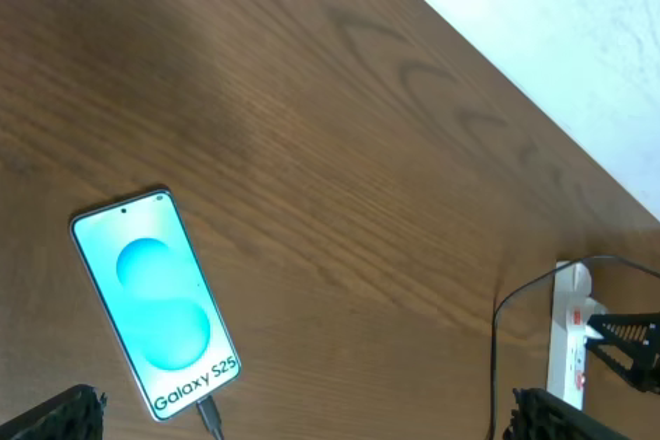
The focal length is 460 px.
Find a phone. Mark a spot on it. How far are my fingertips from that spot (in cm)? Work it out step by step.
Where the fingertips would meet: at (302, 414), depth ≈ 9.5 cm
Phone: at (129, 236), depth ≈ 29.7 cm
Ahead = object depth − fingertip depth = 29.7 − 9.5 = 20.2 cm
Right of the fingertips ≈ -11.5 cm
Down from the fingertips ≈ -4.5 cm
Straight-line distance = √(ahead² + right² + down²) = √(20.2² + (-11.5)² + (-4.5)²) = 23.7 cm
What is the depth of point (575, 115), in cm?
66.6
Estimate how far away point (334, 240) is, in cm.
41.1
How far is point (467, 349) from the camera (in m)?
0.515
